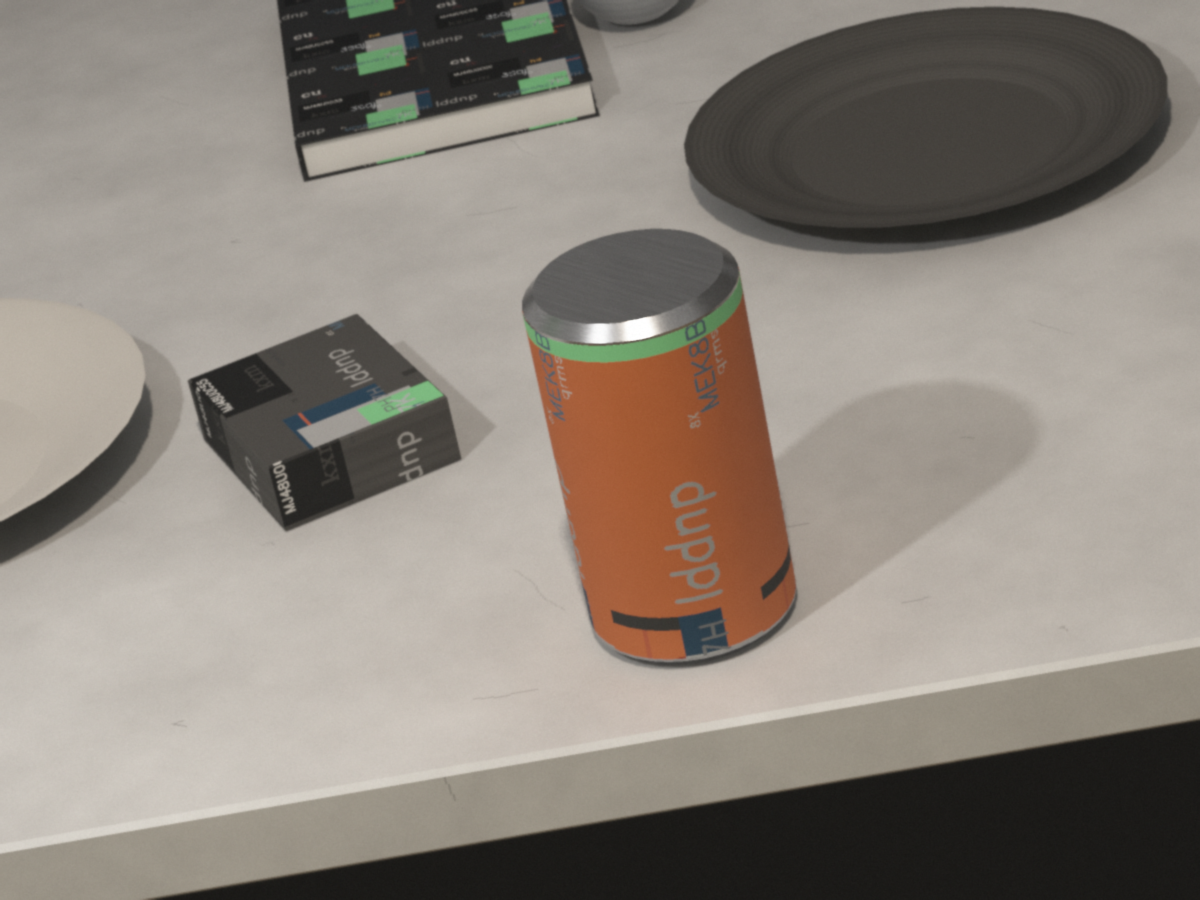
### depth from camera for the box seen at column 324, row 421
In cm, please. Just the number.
115.9

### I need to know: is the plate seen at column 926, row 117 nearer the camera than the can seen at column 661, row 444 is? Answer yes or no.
no

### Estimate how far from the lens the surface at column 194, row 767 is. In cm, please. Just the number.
104.1

